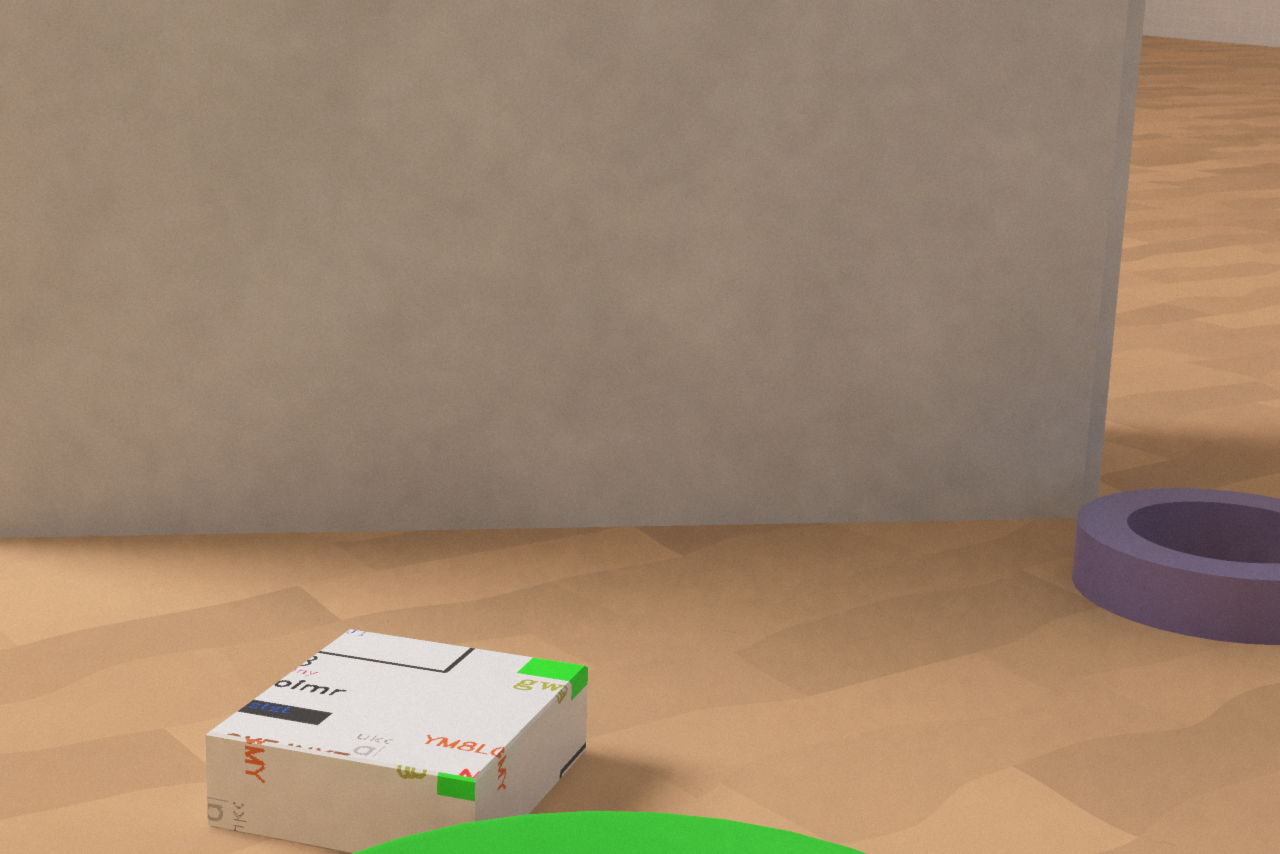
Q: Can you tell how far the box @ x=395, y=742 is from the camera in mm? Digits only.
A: 521
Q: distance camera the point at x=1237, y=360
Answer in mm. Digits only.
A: 1147
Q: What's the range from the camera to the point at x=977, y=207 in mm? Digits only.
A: 790
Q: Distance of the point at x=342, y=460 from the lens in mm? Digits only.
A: 776
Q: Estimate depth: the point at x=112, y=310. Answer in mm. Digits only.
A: 746
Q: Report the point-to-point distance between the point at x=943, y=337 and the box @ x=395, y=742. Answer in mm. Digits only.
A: 359
